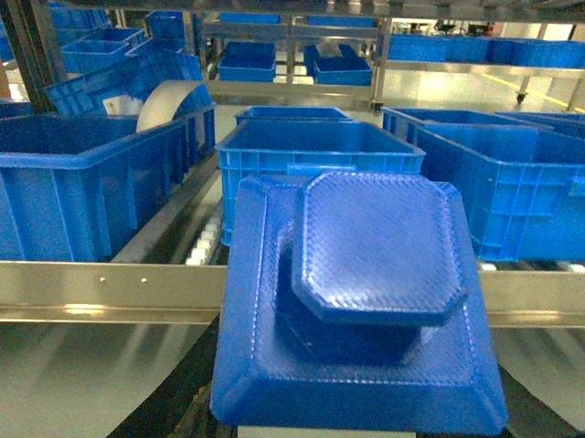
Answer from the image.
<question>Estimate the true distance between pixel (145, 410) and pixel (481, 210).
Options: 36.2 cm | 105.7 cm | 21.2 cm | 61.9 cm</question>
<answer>61.9 cm</answer>
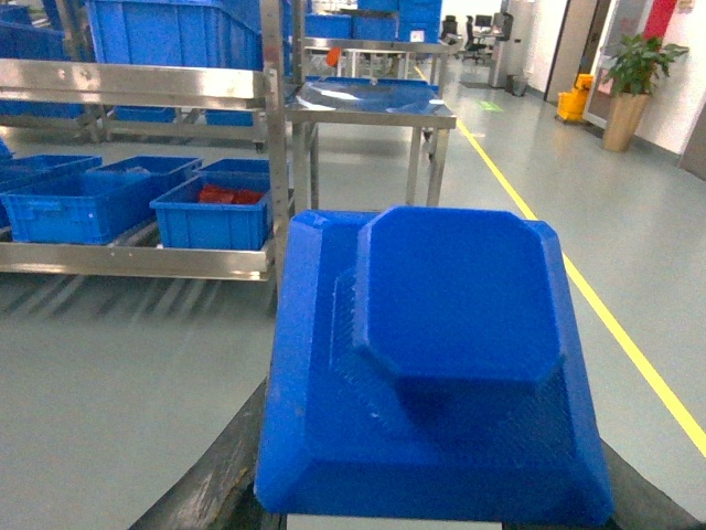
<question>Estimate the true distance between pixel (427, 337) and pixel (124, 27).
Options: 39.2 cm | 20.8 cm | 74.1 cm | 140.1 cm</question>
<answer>140.1 cm</answer>
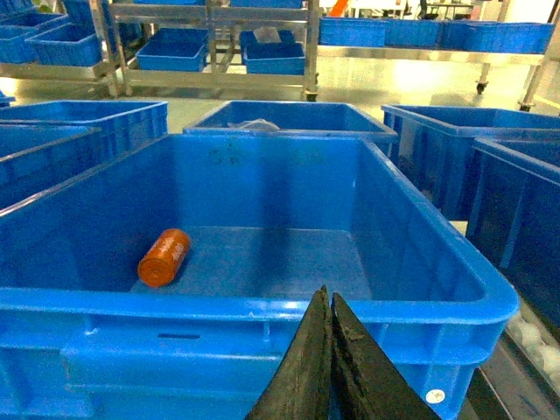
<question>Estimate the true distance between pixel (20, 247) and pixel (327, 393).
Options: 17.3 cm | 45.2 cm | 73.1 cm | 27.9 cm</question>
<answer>27.9 cm</answer>
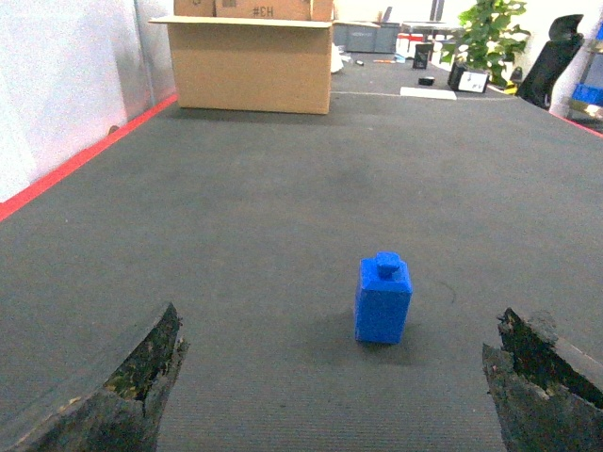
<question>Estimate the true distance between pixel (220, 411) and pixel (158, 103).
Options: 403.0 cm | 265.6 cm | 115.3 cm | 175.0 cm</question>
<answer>115.3 cm</answer>
